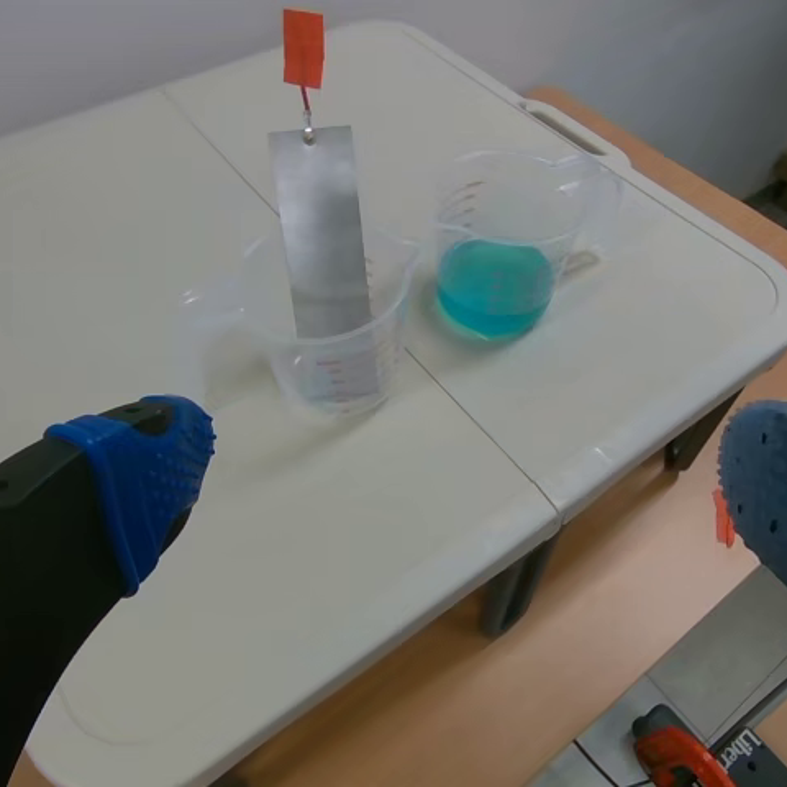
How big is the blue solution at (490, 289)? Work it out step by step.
Actual size ≈ 7.2 cm
Opposite edges: (439, 283), (549, 297)
Size in pixels = √((549 - 439)² + (297 - 283)²) = 111 px
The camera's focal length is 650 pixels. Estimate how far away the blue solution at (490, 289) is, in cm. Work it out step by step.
Distance from the camera = focal length × actual size / size in pixels = 650 × 7.2 / 111 = 42.2 cm
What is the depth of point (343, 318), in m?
0.373
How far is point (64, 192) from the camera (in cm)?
51.0
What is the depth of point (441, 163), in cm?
54.3
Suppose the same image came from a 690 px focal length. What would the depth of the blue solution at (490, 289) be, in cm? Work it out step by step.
Distance from the camera = focal length × actual size / size in pixels = 690 × 7.2 / 111 = 44.8 cm
